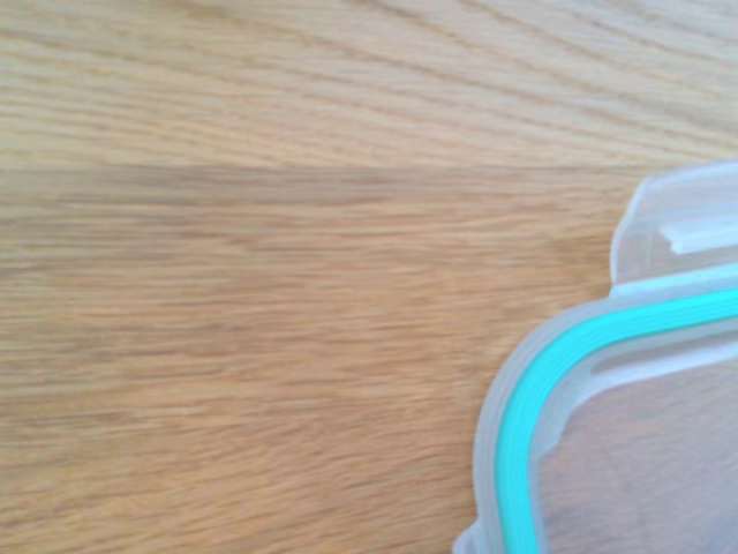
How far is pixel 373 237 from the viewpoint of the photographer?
0.469 ft

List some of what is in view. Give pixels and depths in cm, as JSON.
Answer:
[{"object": "lid", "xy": [599, 438], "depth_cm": 15.7}]

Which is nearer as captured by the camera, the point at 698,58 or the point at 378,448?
the point at 378,448

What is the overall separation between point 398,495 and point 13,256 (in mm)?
86

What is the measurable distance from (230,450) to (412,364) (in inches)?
1.59

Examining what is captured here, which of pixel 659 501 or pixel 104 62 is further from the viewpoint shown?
pixel 659 501

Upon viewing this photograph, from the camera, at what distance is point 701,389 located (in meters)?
0.165

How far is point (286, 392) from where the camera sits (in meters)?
0.137

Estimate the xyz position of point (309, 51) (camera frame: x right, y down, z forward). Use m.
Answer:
(-0.014, -0.047, 0.141)

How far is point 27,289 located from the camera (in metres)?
0.124

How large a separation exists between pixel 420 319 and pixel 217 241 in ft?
0.146

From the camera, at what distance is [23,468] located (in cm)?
12.3

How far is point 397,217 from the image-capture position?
0.475ft

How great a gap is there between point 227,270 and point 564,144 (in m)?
0.080

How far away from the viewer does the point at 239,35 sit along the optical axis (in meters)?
0.137

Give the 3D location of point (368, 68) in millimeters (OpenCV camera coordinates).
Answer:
(-2, -44, 144)

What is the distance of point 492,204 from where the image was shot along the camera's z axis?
15.1 cm
